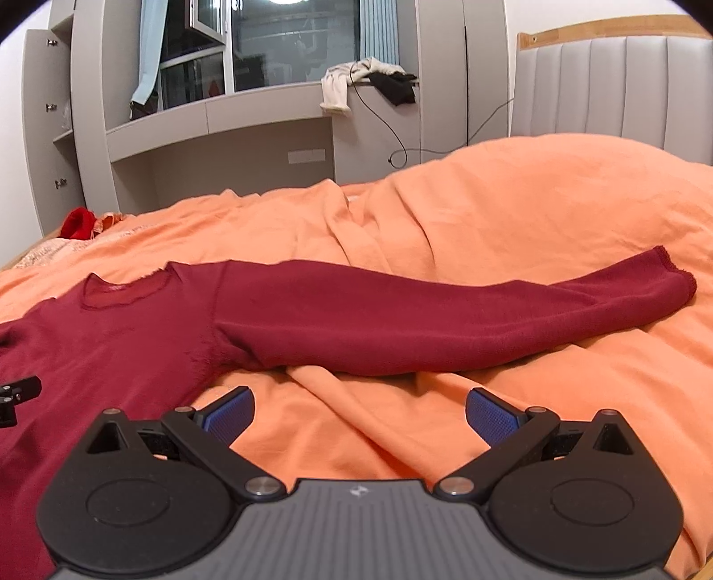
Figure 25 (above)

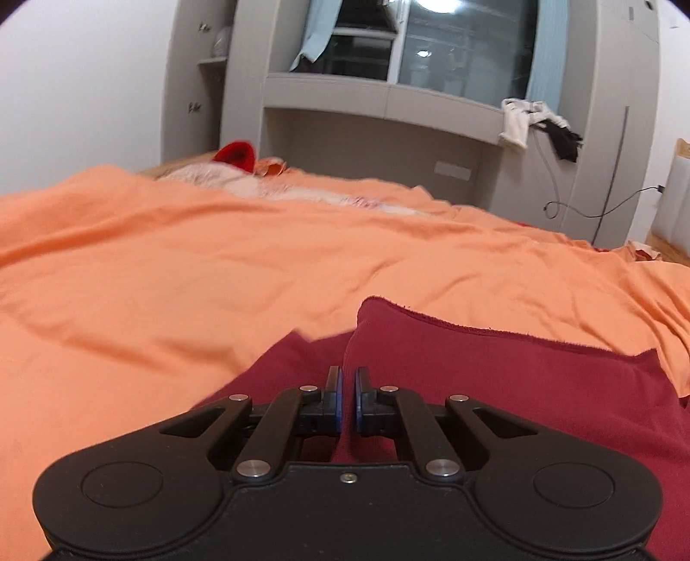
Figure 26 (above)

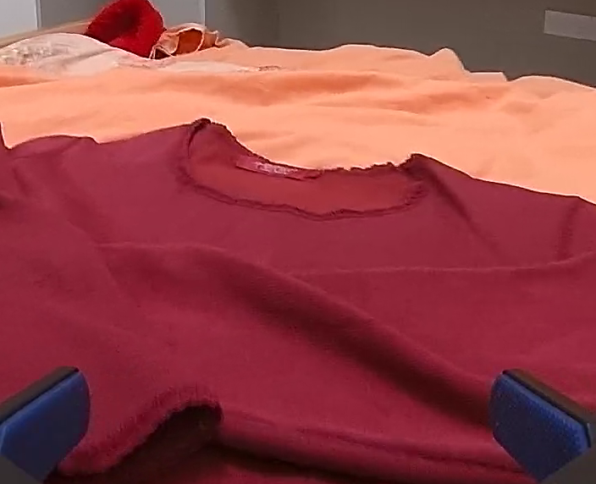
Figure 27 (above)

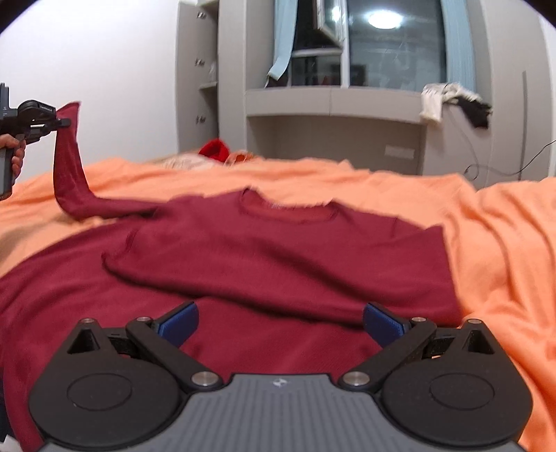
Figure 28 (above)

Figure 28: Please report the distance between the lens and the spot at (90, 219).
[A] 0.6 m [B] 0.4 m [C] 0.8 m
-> B
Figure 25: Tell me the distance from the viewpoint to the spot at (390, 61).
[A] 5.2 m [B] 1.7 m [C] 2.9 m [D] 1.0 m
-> B
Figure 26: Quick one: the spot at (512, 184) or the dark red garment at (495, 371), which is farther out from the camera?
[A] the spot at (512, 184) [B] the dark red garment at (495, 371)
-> A
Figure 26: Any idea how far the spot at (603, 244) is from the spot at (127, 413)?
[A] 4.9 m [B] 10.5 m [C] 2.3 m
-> C
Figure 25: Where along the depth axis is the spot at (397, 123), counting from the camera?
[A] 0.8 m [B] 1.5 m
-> B
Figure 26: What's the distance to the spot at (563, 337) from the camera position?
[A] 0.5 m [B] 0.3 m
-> B
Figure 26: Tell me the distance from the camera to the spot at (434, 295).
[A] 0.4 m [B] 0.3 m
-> A
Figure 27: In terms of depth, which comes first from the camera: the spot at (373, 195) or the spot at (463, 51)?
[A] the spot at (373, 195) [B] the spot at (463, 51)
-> A
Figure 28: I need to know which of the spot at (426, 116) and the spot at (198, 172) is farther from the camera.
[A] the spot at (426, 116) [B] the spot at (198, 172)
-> A
